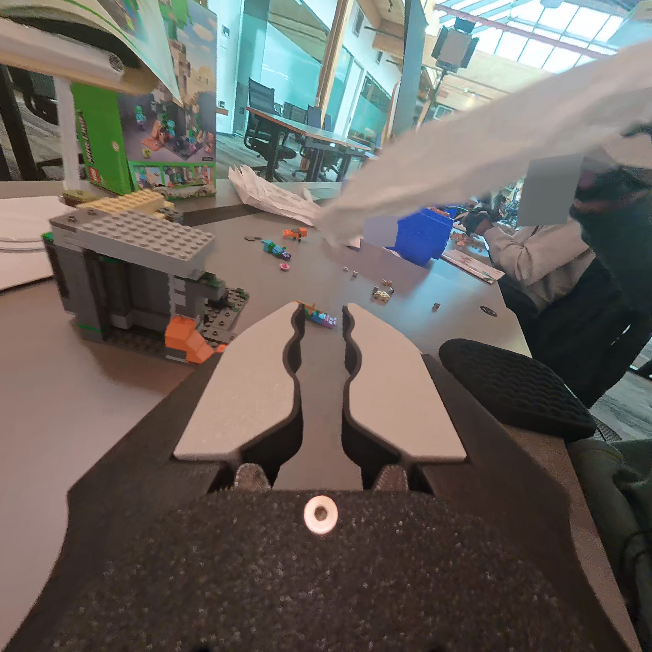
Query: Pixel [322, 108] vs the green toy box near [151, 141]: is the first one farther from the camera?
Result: yes
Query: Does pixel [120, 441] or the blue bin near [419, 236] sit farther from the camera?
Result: the blue bin near [419, 236]
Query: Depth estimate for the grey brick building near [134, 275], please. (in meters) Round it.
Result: about 0.21 m
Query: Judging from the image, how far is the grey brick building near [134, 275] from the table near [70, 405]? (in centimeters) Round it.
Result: about 10 cm
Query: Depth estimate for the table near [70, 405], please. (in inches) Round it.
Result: about 7 in
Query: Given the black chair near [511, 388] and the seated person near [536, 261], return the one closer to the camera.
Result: the black chair
